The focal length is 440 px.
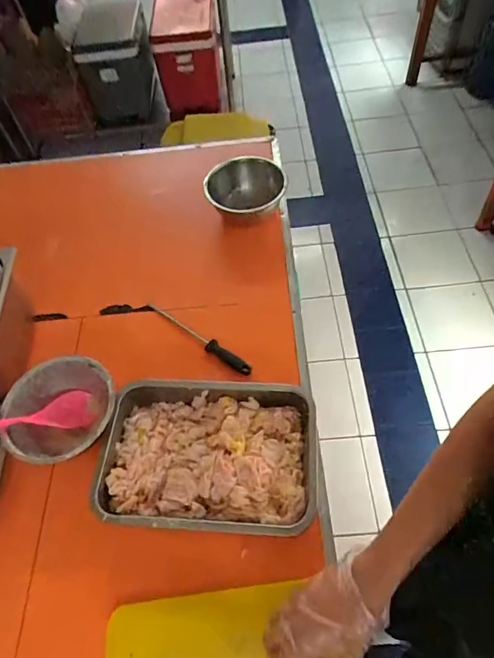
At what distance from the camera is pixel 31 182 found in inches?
43.03

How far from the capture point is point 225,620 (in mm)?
559

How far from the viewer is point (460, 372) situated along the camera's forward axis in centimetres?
163.1

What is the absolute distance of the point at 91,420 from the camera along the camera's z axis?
73.4 cm

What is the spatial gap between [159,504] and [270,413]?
205 millimetres

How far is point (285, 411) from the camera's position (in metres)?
0.68

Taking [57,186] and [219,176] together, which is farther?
[57,186]

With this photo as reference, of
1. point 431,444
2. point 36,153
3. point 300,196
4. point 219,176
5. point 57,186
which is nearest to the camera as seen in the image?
point 219,176

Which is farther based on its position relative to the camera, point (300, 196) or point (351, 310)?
point (300, 196)

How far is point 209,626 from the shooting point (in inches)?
21.94

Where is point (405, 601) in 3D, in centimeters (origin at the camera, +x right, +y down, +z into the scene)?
(16.8, 28.8, 46.5)

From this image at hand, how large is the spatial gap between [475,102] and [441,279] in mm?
1027

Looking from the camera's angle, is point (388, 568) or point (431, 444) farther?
point (431, 444)

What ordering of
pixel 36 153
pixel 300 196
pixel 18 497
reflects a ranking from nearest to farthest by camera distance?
pixel 18 497
pixel 300 196
pixel 36 153

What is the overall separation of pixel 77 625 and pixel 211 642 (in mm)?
296

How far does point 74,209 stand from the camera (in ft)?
3.71

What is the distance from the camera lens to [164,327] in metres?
0.81

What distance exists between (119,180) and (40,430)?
677 mm

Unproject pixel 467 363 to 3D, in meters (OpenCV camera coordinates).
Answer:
(0.819, 0.129, 1.635)

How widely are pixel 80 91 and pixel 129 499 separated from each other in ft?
6.93

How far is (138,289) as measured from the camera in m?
1.28

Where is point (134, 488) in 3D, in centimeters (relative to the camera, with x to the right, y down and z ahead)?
(-16.1, 22.7, 62.9)

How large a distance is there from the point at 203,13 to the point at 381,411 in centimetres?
213.4
